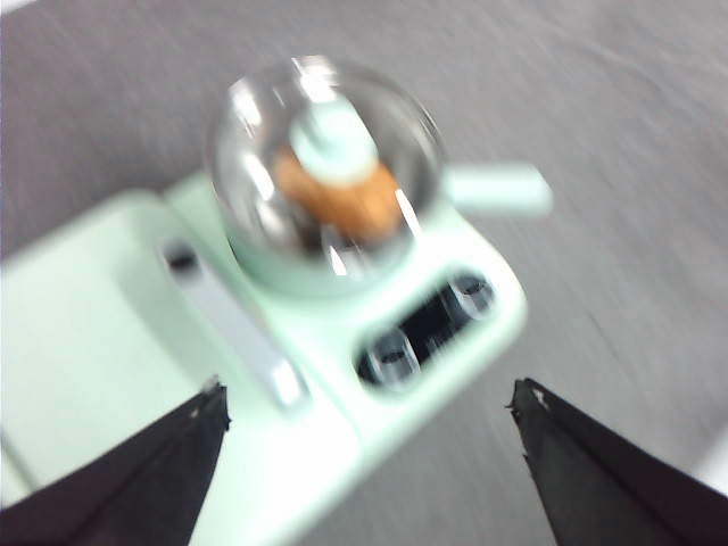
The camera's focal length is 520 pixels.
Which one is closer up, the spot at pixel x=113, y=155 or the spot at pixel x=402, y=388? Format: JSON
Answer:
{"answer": "spot at pixel x=402, y=388"}
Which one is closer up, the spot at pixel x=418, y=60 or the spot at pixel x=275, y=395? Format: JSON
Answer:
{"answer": "spot at pixel x=275, y=395"}
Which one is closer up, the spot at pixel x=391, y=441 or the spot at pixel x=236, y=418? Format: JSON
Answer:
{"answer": "spot at pixel x=236, y=418"}
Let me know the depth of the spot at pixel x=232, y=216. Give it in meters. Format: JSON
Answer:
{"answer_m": 0.316}
